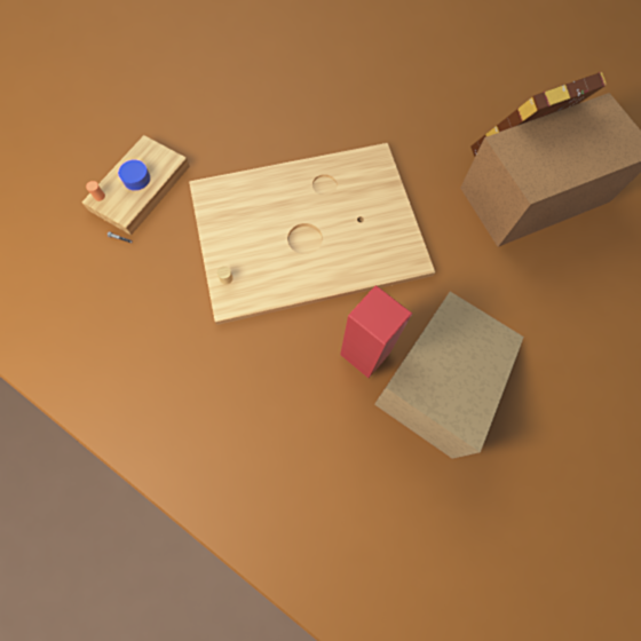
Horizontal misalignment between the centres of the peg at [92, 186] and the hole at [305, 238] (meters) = 0.198
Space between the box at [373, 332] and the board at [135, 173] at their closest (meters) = 0.229
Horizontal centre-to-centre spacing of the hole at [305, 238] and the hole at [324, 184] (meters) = 0.063
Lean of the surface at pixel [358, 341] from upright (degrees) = 0
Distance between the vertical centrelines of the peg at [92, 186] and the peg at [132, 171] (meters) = 0.038
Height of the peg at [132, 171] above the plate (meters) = 0.012
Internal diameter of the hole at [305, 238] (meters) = 0.033
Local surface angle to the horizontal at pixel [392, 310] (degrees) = 0
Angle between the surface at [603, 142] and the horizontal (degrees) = 0
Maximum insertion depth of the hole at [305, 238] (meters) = 0.006
